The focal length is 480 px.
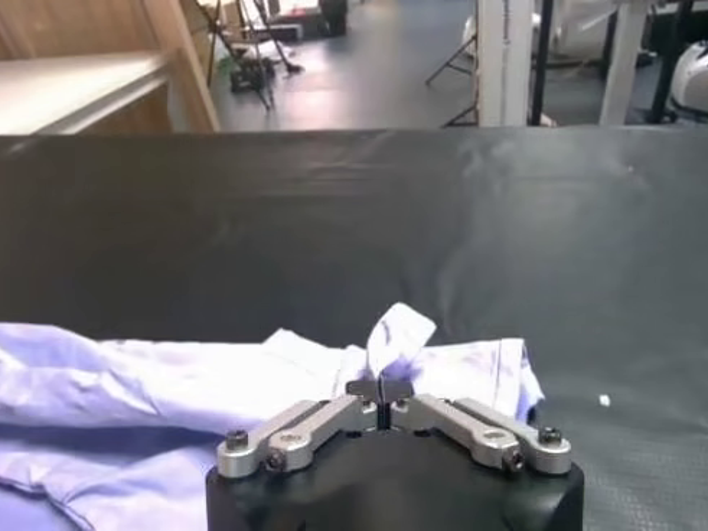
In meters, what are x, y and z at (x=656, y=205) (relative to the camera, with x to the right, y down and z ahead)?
(0.251, -0.049, 0.391)

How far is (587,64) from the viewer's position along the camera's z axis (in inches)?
118.18

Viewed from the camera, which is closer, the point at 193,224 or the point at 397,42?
the point at 193,224

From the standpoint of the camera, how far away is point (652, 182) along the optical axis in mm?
417

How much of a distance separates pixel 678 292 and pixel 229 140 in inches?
20.44

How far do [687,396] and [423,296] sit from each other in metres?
0.16

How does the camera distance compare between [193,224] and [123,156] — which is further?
[123,156]

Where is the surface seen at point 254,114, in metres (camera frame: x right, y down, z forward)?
(-0.682, -1.029, 3.256)

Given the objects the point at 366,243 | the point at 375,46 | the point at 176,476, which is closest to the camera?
the point at 176,476

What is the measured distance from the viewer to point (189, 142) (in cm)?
63.3

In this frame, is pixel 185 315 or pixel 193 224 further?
pixel 193 224

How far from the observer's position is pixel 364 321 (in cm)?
32.8

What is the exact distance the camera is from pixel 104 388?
0.26 meters

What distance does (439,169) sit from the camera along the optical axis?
48.8 centimetres

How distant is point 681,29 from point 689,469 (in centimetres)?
217.1

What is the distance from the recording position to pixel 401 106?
3017 mm

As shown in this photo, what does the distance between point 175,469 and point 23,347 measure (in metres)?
0.14

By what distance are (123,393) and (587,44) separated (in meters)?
3.46

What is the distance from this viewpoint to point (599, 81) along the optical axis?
110.40 inches

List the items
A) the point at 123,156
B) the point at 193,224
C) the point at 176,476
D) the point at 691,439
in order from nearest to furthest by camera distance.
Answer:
the point at 691,439, the point at 176,476, the point at 193,224, the point at 123,156

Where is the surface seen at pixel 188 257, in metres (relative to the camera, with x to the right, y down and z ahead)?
(-0.146, -0.007, 0.418)

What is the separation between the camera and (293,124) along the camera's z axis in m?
3.03

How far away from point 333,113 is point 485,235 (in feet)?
9.39
